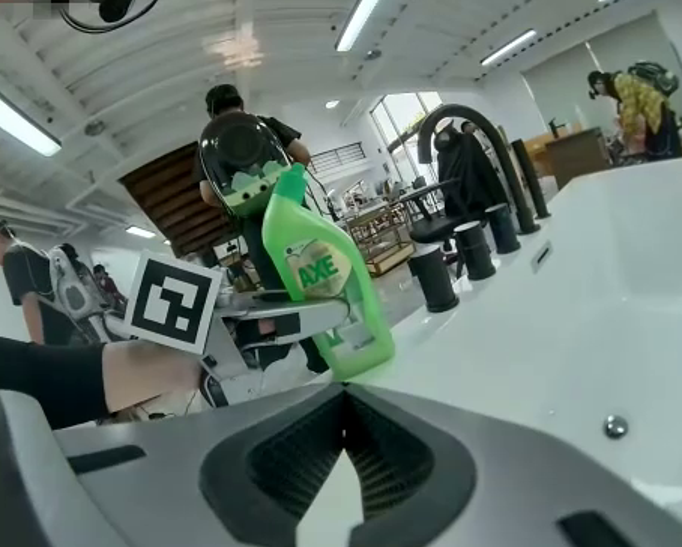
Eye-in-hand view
**Question:** Depth reading at the spot at x=422, y=77?
**Answer:** 3.48 m

**Question:** how far the spot at x=313, y=84 from the spot at x=187, y=119
**Answer:** 1.84 m

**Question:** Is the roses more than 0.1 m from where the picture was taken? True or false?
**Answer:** can't see any roses

**Question:** Where in the image do you see a bottle, and how far from the camera (in meters)?
**Answer:** x=326, y=293, 0.23 m

